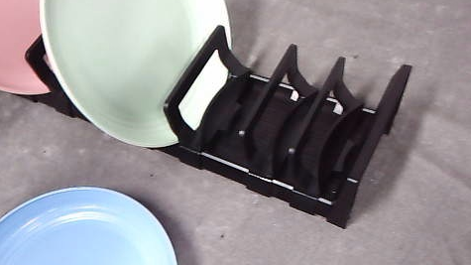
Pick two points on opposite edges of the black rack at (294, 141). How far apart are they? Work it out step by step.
Actual size ≈ 17.2 cm
Edge pixels: (187, 68), (376, 146)
Apparent size = √((376 − 187)² + (146 − 68)²) = 204 px
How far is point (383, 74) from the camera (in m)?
0.45
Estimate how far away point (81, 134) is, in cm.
47.9
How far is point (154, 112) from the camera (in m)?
0.42
